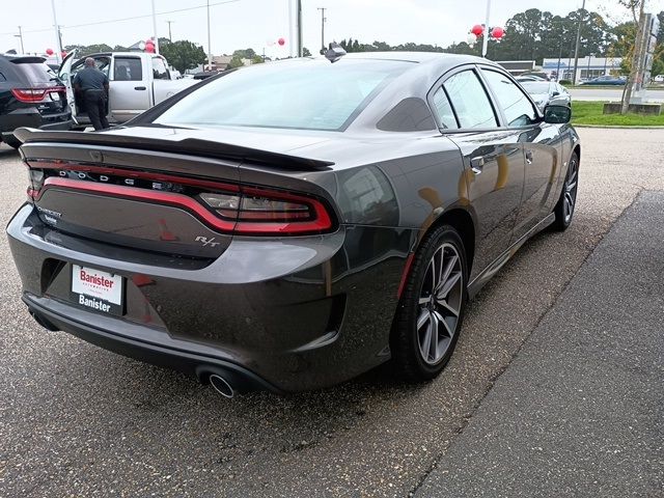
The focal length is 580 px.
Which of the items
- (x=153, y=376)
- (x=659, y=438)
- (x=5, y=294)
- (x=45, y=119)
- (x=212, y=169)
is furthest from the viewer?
(x=45, y=119)

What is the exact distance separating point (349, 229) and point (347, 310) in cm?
29

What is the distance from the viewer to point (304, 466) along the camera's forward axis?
2.16m

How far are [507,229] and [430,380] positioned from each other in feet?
4.10

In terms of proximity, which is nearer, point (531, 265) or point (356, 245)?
point (356, 245)

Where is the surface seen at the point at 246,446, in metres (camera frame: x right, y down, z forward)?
(-0.34, 0.78, 2.29)

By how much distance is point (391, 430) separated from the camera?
2.37 metres

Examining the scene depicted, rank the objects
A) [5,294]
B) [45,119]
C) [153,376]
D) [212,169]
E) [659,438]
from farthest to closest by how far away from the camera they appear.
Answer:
[45,119], [5,294], [153,376], [659,438], [212,169]

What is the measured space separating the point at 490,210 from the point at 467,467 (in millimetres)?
1439

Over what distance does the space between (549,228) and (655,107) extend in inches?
710

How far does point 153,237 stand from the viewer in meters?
2.10

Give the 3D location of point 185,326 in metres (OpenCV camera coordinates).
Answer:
(-0.52, 0.27, 2.05)

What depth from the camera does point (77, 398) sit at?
8.57 ft

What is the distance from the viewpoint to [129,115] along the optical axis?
12.3m

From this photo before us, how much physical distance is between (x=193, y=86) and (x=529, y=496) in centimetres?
278

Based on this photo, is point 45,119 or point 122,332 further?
point 45,119

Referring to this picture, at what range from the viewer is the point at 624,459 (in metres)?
2.17

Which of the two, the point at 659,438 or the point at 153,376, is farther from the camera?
the point at 153,376

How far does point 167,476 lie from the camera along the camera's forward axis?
2.11 meters

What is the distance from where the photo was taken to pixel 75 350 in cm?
308

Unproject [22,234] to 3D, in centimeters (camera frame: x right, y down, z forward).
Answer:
(-136, -6, 253)

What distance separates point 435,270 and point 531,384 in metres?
0.71

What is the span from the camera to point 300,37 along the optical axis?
2691cm
